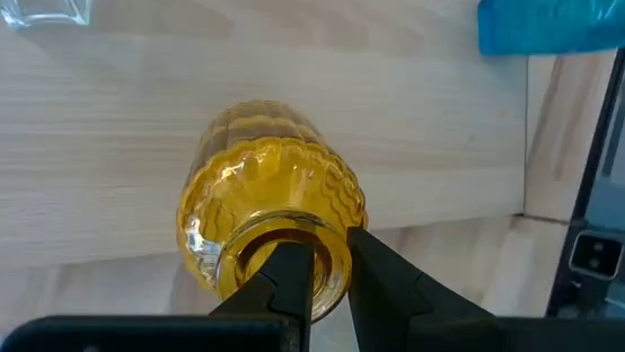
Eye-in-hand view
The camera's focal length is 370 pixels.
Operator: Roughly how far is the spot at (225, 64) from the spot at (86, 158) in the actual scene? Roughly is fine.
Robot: 94 millimeters
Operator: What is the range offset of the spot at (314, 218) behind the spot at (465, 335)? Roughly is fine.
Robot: 52 millimeters
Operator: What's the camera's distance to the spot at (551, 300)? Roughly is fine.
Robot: 422 millimeters
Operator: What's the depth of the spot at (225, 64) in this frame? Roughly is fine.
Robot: 218 millimeters
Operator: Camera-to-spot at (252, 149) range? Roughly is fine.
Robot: 105 millimeters
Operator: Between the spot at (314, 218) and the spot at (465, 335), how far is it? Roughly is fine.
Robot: 56 millimeters
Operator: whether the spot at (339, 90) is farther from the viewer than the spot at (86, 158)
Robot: Yes
